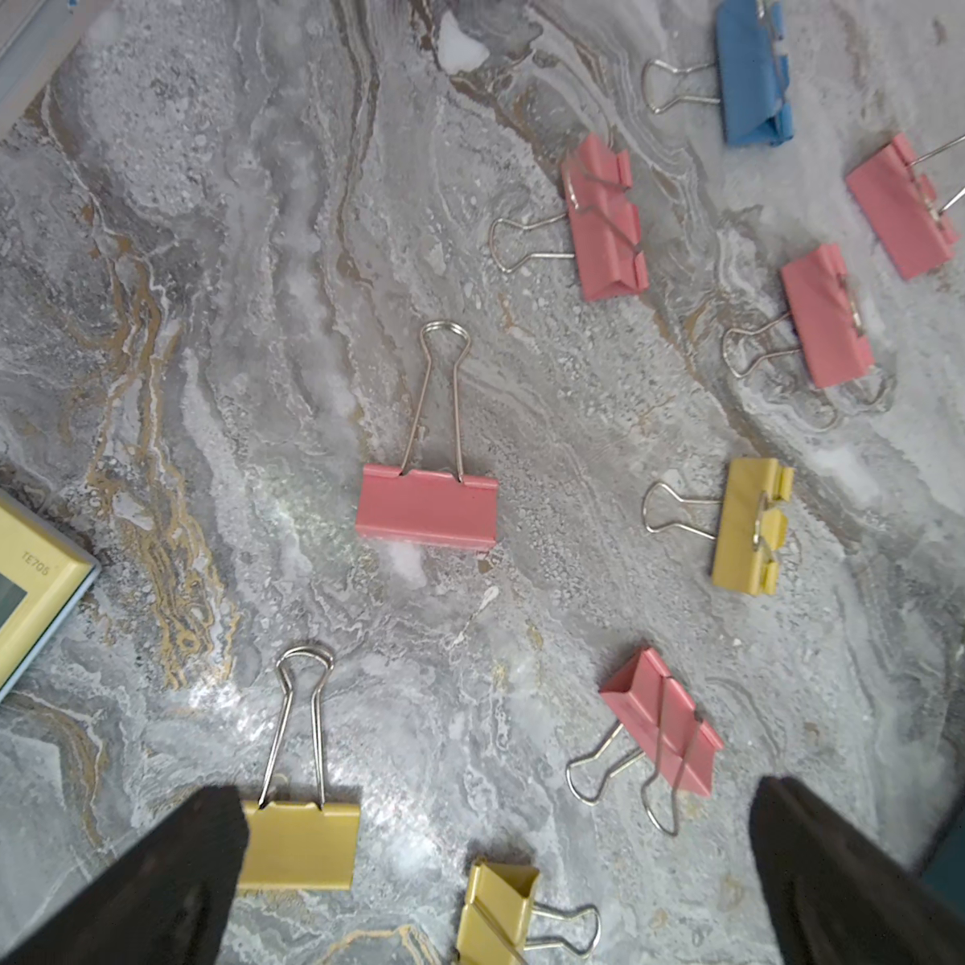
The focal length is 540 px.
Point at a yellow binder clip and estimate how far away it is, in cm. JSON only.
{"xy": [304, 835], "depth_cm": 19.5}
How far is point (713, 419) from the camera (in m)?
0.22
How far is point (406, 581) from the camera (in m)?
0.21
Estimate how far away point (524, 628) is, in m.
0.21
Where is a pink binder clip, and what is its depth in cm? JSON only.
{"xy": [416, 507], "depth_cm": 19.4}
